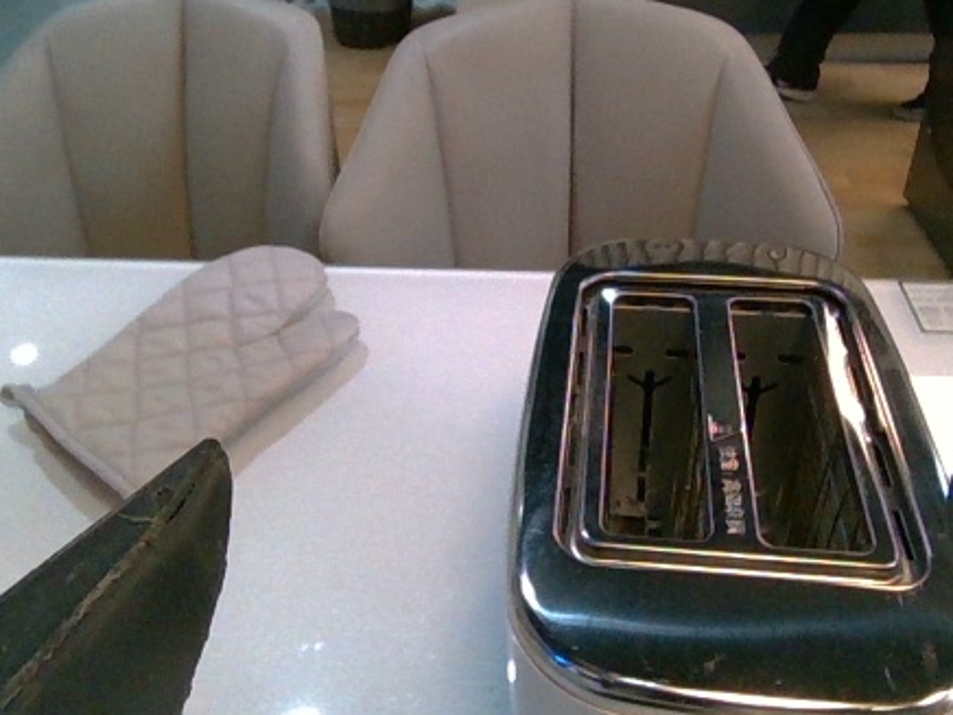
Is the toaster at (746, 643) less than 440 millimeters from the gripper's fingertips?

Yes

